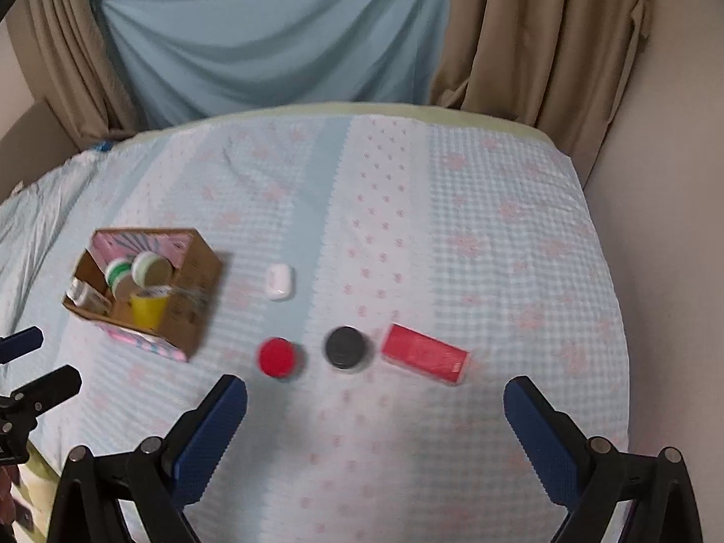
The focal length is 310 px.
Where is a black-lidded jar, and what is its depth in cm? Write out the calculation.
Position in the image: (345, 349)
Opposite edges: (323, 347), (369, 347)
Span in the image = 369 − 323 = 46 px
True span ≈ 5.4 cm
Distance = focal length × true span ÷ span in the image = 310 × 5.4 ÷ 46 = 36.4 cm
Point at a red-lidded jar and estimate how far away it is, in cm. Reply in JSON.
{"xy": [278, 356], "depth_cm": 35.3}
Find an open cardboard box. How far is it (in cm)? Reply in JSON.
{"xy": [193, 296], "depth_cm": 37.8}
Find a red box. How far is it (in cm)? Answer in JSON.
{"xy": [425, 353], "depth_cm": 34.3}
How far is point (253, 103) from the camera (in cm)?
86.6
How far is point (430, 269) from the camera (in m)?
0.432
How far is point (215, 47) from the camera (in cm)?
66.0
